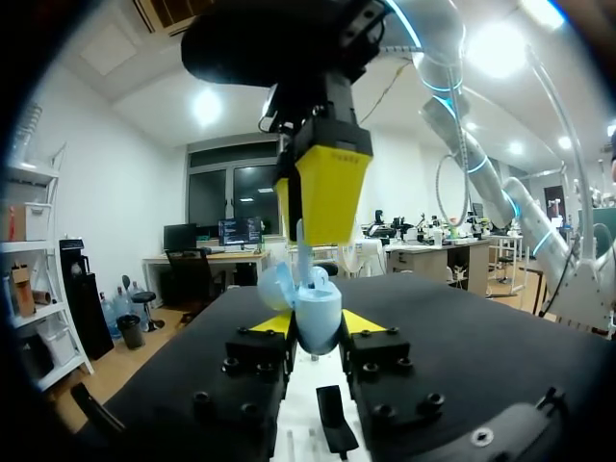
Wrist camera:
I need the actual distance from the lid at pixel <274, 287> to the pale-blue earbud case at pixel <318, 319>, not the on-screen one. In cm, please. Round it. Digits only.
3
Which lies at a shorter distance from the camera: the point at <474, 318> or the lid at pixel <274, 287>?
lid at pixel <274, 287>
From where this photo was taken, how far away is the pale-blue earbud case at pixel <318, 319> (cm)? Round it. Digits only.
10
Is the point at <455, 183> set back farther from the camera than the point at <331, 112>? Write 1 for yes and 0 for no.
1
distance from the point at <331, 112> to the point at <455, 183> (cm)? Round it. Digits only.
386
